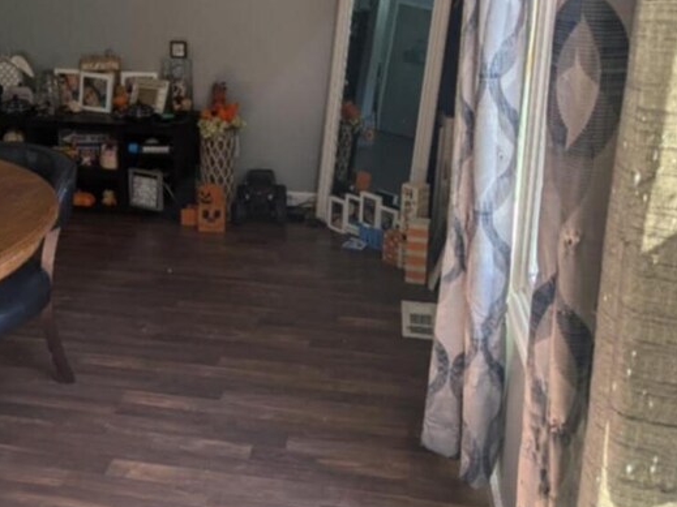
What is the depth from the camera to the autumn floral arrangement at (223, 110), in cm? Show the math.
Edge pixels: (216, 81), (216, 136)
Actual span parallel to the image plane ≈ 29.3 cm
Span in the image = 136 - 81 = 55 px
Focal length ≈ 780 px
Depth = focal length × actual span / span in the image = 780 × 29.3 / 55 = 415.5 cm
